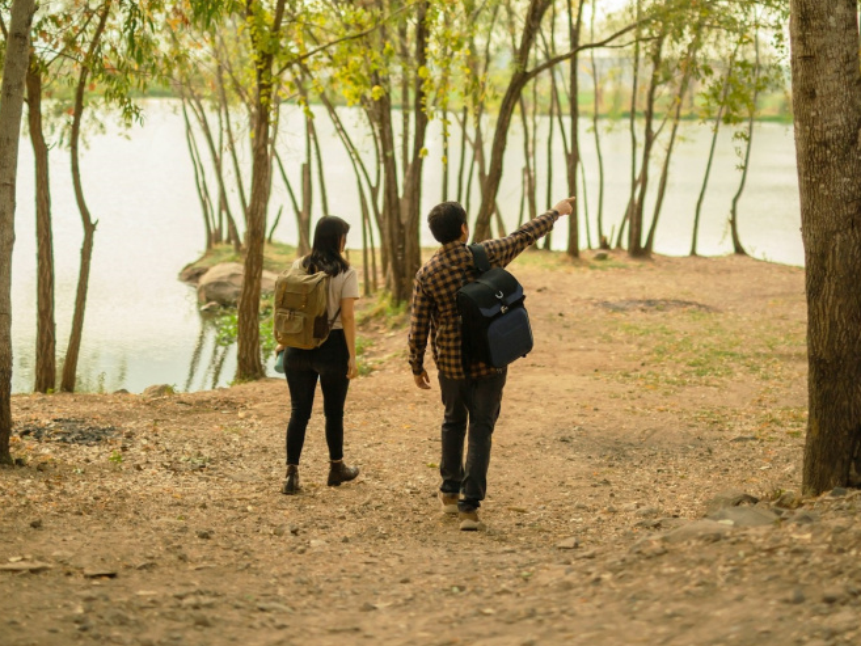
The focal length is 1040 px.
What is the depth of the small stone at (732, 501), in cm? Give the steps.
Edges: (705, 512), (759, 498)
Actual size ~ 30.0 cm
Apparent size = sqrt((759 - 705)**2 + (512 - 498)**2) = 56 px
Distance = focal length * actual size / apparent size = 1040 * 30.0 / 56 = 557.1 cm
